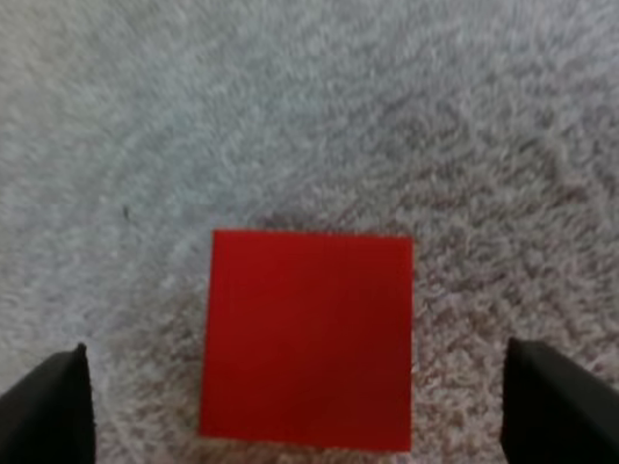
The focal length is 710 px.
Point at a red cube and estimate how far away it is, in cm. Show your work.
Location: (308, 364)
Endpoints: (207, 334), (410, 345)
Size in pixels = √((410 − 207)² + (345 − 334)²) = 203 px
Real size ≈ 3.8 cm
Distance from the camera = focal length × real size / size in pixels = 710 × 3.8 / 203 = 13.3 cm
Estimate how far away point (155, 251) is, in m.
0.179
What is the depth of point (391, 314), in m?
0.132
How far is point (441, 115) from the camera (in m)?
0.178
